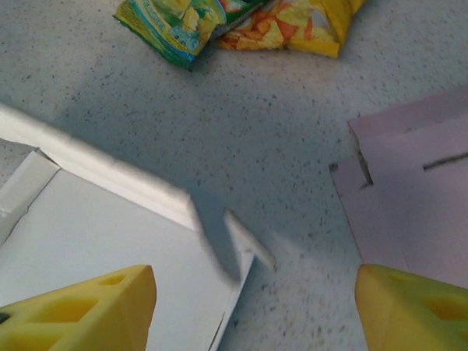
Depth-wise, along the approach, the paper box at (x=83, y=216) lies in front of the fingers by 14.0 cm.
Seen from the wrist camera, the paper box at (x=83, y=216) is offset from the fingertips by 14.2 cm to the left.
To point right at the snack packet at (x=308, y=16), I need to shift 5.0 cm to the right and 7.3 cm up.
